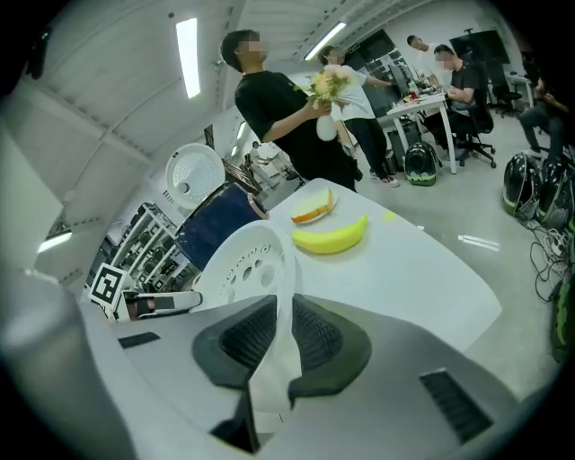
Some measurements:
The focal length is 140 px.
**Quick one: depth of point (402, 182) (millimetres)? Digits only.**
1226

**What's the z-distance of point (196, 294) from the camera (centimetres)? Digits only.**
18.6

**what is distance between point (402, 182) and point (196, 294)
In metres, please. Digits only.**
1.908

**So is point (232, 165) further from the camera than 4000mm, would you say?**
Yep

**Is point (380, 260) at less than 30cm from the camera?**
Yep

